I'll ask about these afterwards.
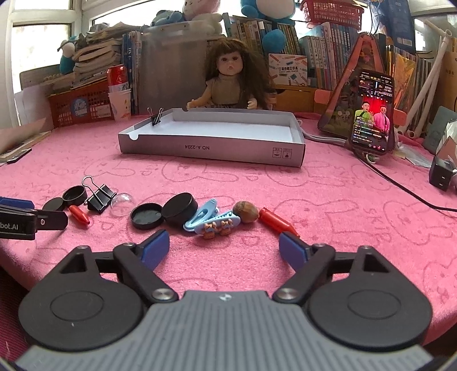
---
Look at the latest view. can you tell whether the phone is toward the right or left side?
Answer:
Right.
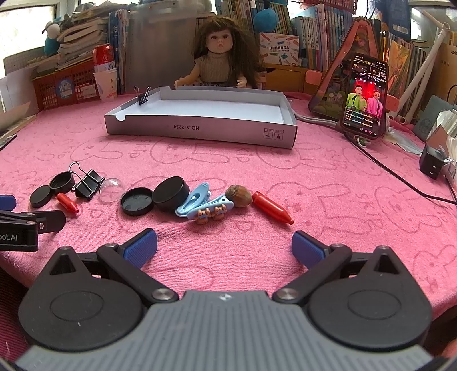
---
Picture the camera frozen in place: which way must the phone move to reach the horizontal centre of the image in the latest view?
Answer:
Left.
